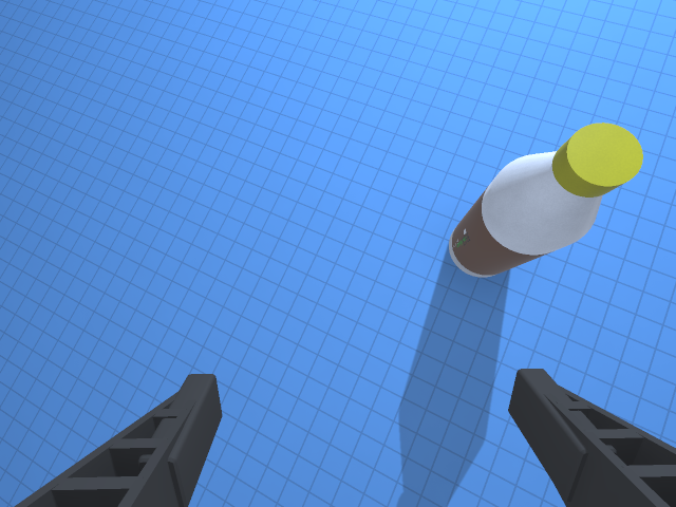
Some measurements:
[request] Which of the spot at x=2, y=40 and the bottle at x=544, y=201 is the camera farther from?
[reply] the spot at x=2, y=40
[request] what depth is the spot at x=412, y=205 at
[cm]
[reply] 33.9 centimeters
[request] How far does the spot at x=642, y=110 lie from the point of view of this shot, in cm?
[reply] 32.8 centimeters
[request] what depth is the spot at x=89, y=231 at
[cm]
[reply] 38.2 centimeters
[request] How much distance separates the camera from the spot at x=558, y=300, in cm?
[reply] 30.4 centimeters
